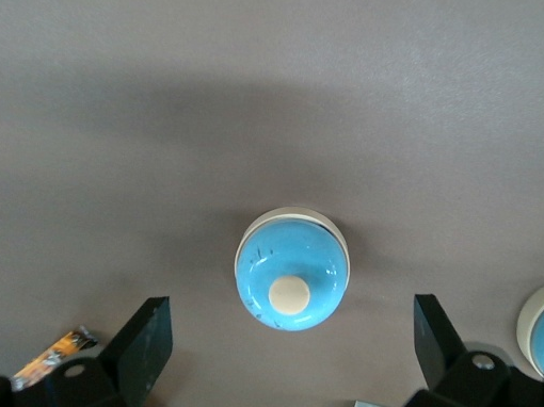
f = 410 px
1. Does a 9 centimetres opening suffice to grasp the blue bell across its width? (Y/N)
Y
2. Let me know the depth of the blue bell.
20.3 centimetres
